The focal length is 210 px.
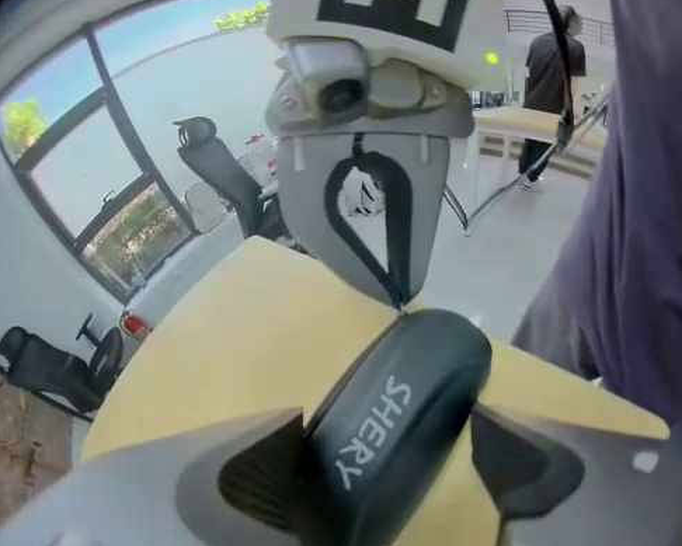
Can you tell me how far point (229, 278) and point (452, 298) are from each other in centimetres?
101.0

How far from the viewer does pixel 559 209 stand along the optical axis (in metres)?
1.192

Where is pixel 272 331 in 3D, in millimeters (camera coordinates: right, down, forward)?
(-69, 57, 207)

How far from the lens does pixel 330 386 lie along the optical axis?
146mm

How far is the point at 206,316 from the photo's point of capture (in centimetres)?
27.0

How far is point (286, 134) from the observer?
0.093m

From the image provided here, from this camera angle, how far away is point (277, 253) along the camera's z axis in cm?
31.2

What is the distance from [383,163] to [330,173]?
29 mm

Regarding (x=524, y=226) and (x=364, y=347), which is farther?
(x=524, y=226)

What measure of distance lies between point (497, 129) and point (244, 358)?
1.139 m

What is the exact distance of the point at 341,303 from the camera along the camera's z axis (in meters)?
0.201

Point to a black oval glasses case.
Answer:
(386,437)

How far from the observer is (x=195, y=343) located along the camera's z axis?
9.50 inches

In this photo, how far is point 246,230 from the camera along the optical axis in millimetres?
1169

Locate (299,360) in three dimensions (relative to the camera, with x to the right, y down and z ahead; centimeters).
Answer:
(-3.7, 7.3, 17.3)

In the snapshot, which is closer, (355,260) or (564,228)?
(355,260)

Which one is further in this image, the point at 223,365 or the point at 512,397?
the point at 223,365

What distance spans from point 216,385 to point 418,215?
0.759ft
